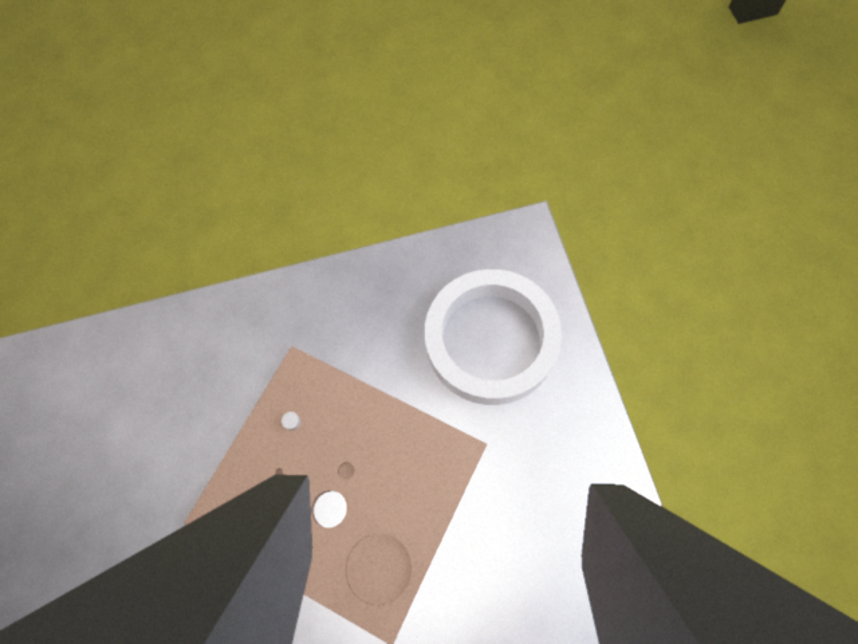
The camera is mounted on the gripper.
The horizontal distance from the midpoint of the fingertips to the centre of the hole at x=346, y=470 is 8.9 centimetres.
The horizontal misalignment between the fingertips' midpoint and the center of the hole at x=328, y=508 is 9.0 centimetres.
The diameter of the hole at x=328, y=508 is 2.5 centimetres.
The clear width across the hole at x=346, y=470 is 1.2 centimetres.
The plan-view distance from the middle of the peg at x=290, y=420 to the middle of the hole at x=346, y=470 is 5.5 centimetres.
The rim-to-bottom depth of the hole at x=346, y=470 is 0.4 centimetres.
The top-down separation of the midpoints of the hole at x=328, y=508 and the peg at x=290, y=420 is 6.8 centimetres.
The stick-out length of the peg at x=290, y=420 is 0.7 centimetres.
